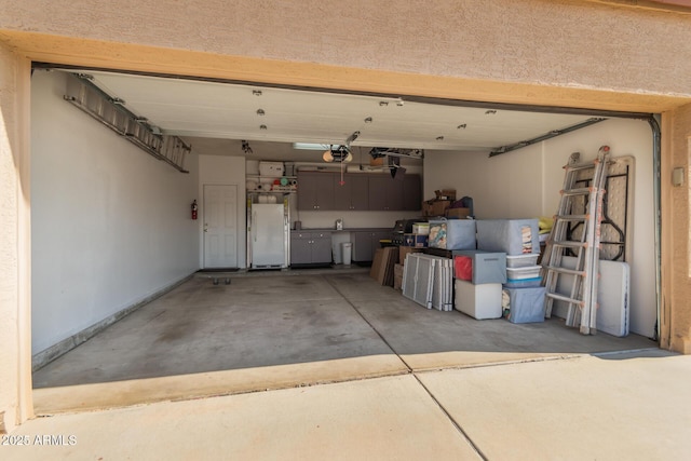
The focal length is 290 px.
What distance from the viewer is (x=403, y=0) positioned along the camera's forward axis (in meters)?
1.88

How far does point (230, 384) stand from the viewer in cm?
202

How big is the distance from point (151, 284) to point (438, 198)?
5.33 m

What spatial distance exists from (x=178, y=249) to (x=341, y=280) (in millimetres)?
3184

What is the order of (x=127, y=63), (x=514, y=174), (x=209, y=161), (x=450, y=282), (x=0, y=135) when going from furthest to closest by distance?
(x=209, y=161) > (x=514, y=174) > (x=450, y=282) > (x=127, y=63) > (x=0, y=135)

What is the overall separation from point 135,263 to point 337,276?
3.69 meters

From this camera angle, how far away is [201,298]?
4496 mm

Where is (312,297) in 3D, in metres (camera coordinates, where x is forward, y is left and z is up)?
(4.55, 0.51, -1.04)

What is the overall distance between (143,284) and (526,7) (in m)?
5.10

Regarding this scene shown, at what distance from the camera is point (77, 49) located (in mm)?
1632

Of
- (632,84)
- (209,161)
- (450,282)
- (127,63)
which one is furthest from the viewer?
(209,161)

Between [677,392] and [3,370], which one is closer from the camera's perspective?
[3,370]

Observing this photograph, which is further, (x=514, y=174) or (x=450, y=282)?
(x=514, y=174)

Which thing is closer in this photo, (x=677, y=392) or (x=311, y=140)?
(x=677, y=392)

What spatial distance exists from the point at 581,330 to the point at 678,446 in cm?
175

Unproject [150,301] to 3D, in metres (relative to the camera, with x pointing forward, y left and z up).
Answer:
(4.21, 2.80, -1.02)

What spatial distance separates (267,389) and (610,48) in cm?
348

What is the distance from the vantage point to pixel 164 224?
486 centimetres

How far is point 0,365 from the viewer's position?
1500mm

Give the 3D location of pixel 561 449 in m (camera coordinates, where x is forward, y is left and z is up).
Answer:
(1.42, -1.04, -1.06)

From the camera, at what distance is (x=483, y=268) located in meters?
3.43

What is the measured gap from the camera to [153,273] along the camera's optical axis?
14.6ft

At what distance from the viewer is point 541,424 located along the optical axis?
1601 millimetres
